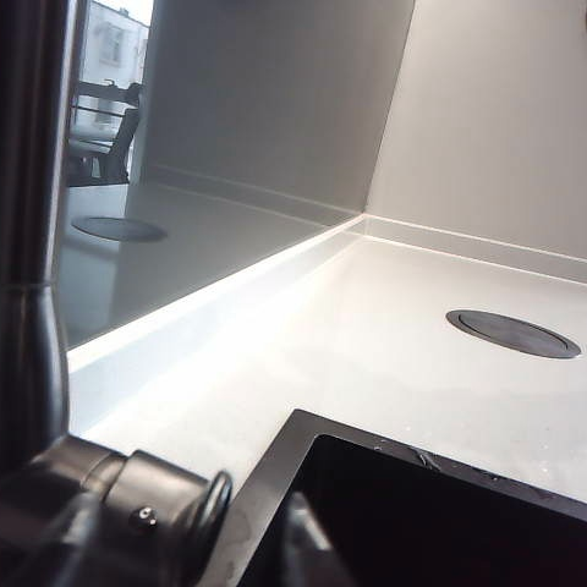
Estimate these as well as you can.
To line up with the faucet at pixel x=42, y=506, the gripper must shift left.
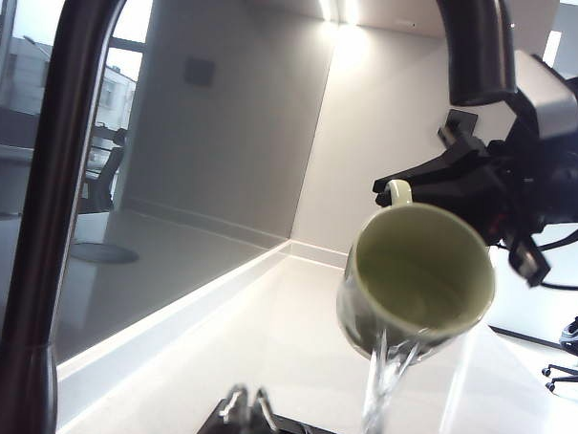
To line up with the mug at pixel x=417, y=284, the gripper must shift right.
